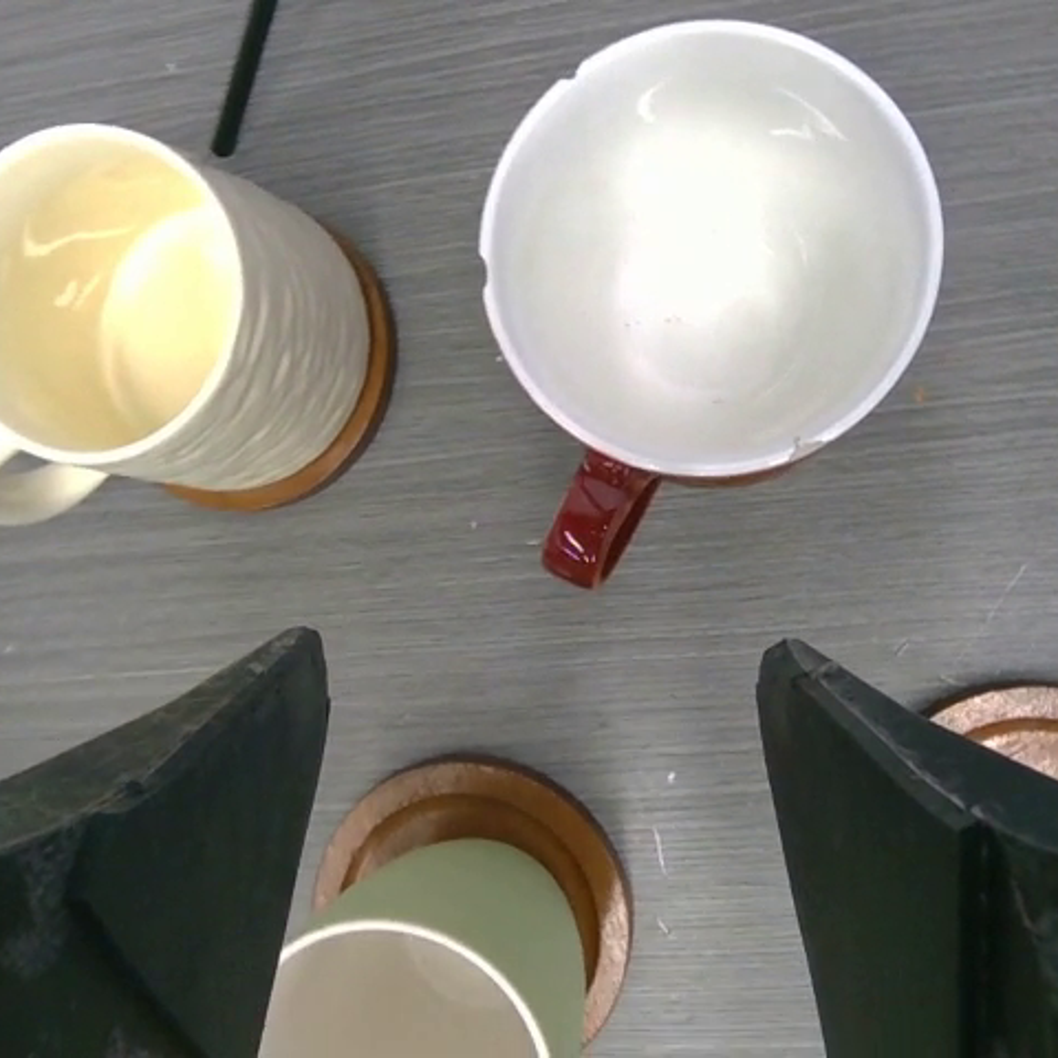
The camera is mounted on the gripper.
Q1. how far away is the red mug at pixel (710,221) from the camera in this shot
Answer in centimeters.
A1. Roughly 29.0 centimeters

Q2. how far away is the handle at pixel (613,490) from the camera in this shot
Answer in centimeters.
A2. Roughly 24.4 centimeters

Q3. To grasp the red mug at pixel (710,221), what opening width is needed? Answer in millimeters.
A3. Roughly 109 millimeters

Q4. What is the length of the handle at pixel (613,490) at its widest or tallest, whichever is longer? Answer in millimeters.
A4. Roughly 34 millimeters

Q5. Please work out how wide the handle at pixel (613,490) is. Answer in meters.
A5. Roughly 0.019 meters

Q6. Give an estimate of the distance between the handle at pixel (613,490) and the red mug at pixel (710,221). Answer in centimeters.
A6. Roughly 10.1 centimeters

